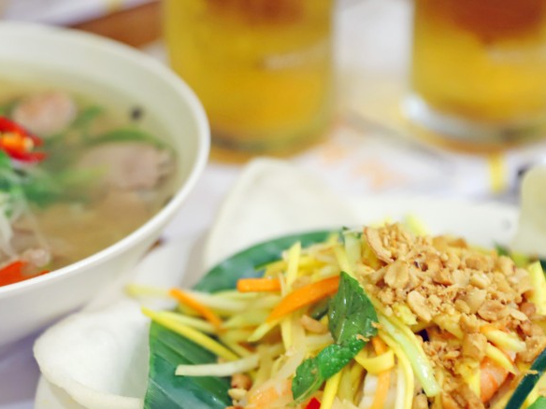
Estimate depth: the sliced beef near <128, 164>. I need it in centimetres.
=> 59 centimeters.
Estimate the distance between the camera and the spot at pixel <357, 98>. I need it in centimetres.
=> 80 centimeters.
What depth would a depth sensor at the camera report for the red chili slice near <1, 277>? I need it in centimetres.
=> 51 centimeters.
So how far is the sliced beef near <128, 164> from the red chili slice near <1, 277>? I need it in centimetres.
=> 11 centimeters.
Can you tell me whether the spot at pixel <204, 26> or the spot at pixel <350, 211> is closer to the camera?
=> The spot at pixel <350, 211>.
